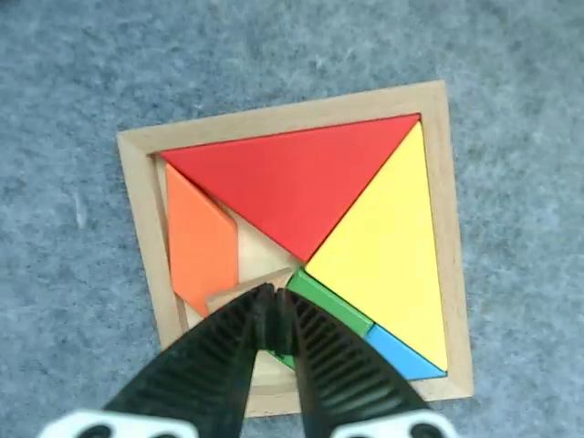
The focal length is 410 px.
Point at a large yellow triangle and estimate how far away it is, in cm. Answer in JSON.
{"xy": [392, 247], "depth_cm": 15.4}
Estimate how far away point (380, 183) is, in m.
0.151
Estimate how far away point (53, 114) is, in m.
0.163
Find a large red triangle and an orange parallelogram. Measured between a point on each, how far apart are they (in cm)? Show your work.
Large red triangle: pixel (292, 178), depth ≈ 15.2 cm
Orange parallelogram: pixel (202, 247), depth ≈ 15.9 cm
Offset across the image ≈ 4.4 cm
Depth offset = 15.9 − 15.2 = 0.7 cm
Distance = √(offset across the image² + depth offset²) = √(4.4² + 0.7²) = 4.5 cm
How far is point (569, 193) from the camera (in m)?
0.155
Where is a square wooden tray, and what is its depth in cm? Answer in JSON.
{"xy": [138, 229], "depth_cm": 16.3}
